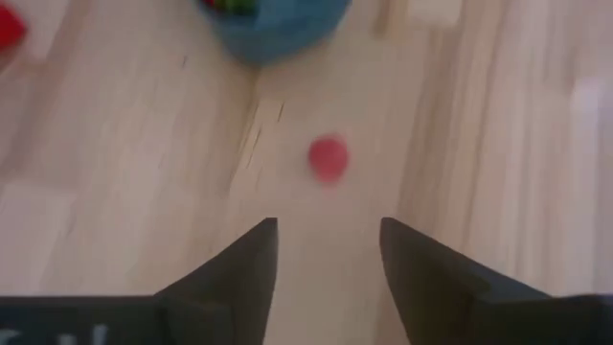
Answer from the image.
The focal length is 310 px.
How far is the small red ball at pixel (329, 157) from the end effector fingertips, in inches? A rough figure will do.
3 in.
